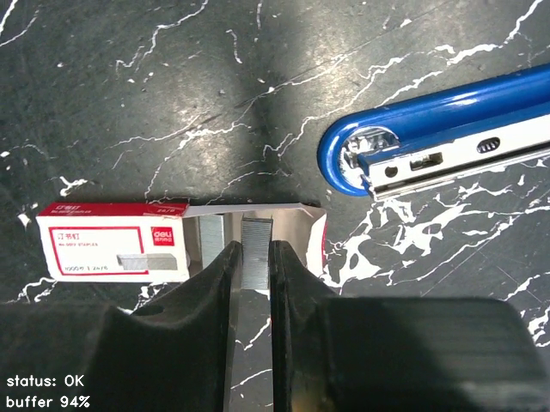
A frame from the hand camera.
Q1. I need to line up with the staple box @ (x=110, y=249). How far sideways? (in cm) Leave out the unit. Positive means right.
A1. -7.0

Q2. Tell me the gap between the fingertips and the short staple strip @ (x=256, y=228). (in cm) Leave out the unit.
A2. 1.2

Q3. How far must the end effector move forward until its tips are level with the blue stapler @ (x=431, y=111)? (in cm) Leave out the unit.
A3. 3.7

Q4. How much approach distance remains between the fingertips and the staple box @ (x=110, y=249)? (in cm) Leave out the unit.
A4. 0.5

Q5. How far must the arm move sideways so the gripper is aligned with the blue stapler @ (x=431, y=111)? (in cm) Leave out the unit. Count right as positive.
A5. 7.4

